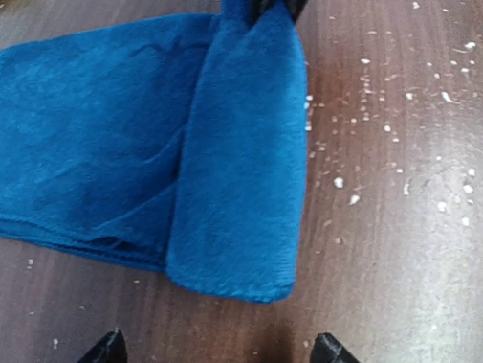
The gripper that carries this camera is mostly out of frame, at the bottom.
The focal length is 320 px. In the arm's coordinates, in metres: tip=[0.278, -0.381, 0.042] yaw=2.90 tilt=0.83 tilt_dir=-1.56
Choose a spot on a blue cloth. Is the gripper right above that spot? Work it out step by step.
Blue cloth: at (142, 144)
Where the gripper would land: (237, 342)
Error right in the picture ≈ -0.044 m
Error up in the picture ≈ 0.089 m
Picture right, in the arm's axes = (cos(yaw), sin(yaw)) = (cos(2.90), sin(2.90)) = (-0.971, 0.239)
Picture up, in the arm's axes = (-sin(yaw), cos(yaw)) = (-0.239, -0.971)
Move = error right × picture right + error up × picture up = -0.044 × (-0.971, 0.239) + 0.089 × (-0.239, -0.971) = (0.021, -0.097) m
New position = tip + move = (0.278, -0.381) + (0.021, -0.097) = (0.299, -0.478) m
Distance to move = √(0.021² + (-0.097)²) = 0.099 m
Lined up (within 0.02 m)? 0.099 ≥ 0.02, so no
